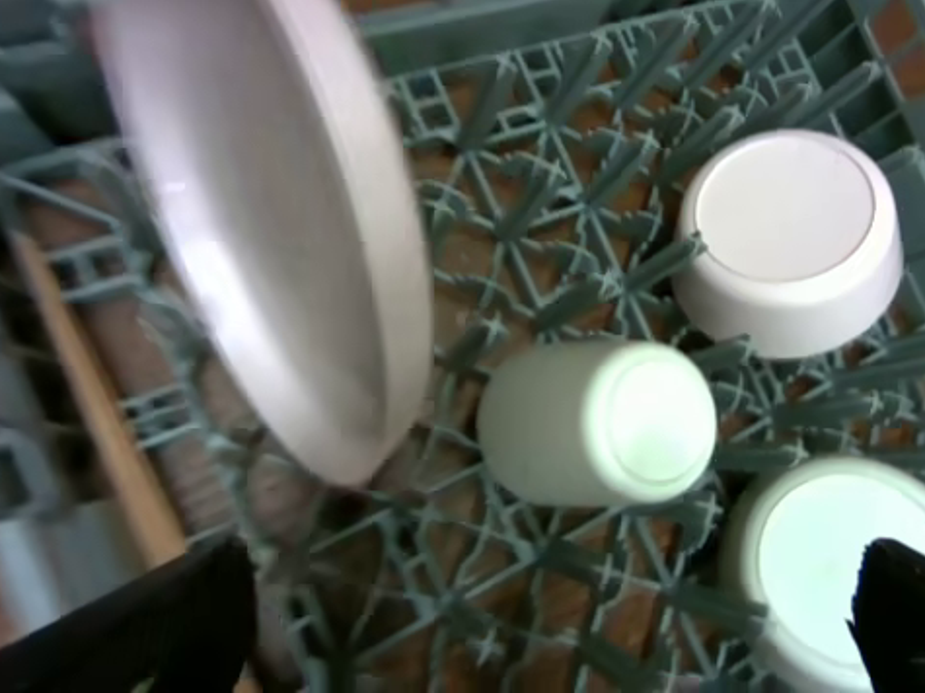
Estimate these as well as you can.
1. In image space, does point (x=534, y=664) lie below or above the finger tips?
below
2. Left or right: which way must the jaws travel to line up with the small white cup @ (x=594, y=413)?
right
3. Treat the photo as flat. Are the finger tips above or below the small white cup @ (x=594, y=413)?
below
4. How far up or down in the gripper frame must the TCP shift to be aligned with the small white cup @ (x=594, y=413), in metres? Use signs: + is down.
0.040
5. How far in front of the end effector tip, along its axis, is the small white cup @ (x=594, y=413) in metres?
0.113
